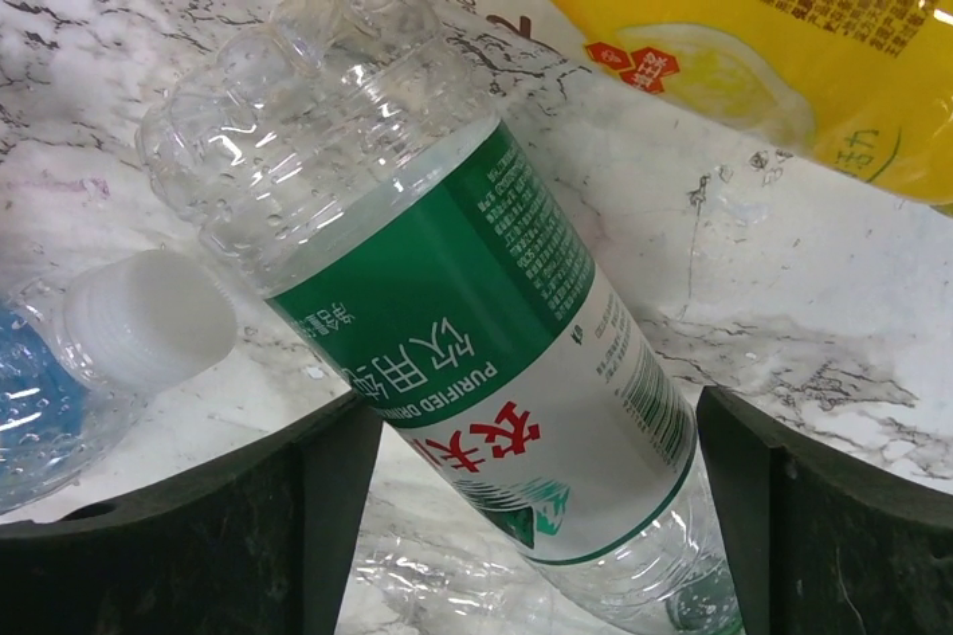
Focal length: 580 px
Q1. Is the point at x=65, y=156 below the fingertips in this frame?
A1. no

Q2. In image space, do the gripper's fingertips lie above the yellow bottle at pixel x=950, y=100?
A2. no

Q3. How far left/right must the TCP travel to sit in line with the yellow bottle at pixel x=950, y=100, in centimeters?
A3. right 6 centimeters

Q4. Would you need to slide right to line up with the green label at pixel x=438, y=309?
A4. no

